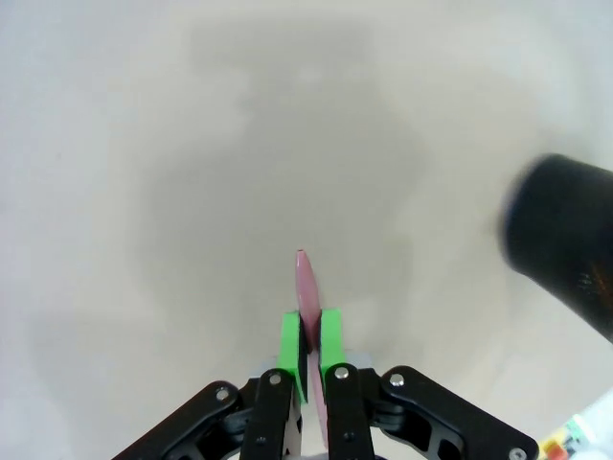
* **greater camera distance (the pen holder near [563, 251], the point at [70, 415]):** the point at [70, 415]
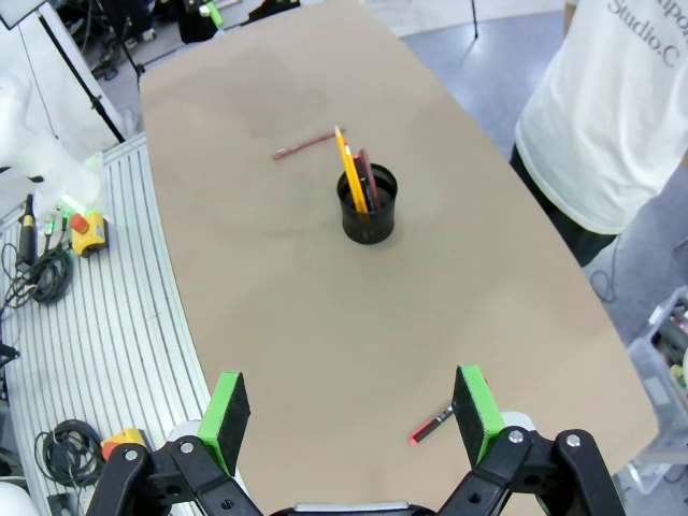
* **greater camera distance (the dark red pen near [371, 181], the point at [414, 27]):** the point at [414, 27]
